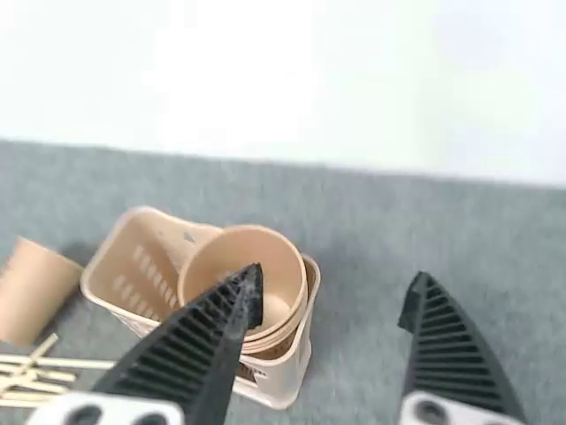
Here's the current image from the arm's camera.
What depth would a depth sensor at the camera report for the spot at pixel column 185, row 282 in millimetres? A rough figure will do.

256

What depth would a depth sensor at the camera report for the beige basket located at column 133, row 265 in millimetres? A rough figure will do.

310

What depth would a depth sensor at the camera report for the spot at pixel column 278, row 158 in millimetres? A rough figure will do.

541

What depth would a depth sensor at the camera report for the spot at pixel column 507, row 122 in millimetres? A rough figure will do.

442

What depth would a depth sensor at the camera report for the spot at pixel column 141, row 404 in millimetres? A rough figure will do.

73

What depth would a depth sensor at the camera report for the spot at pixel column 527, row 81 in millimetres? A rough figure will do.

398

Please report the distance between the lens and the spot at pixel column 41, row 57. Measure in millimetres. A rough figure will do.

461

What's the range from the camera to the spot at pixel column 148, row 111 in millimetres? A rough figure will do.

508

